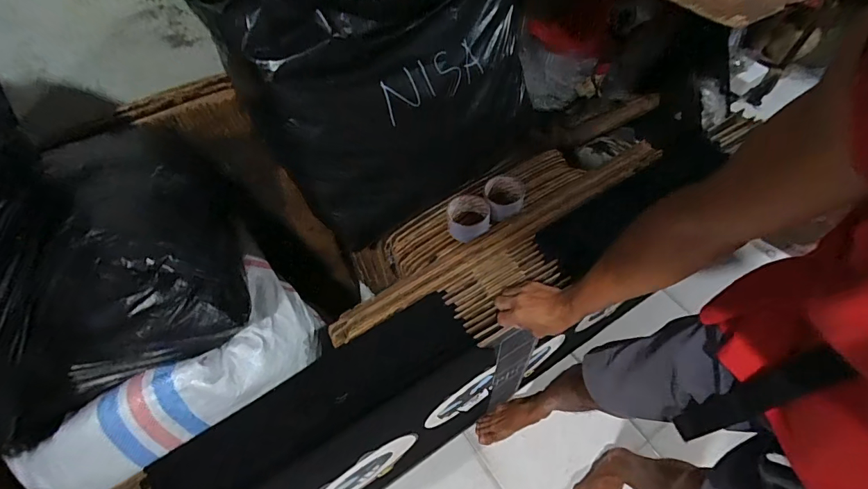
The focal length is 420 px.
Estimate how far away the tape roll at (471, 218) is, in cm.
80.2
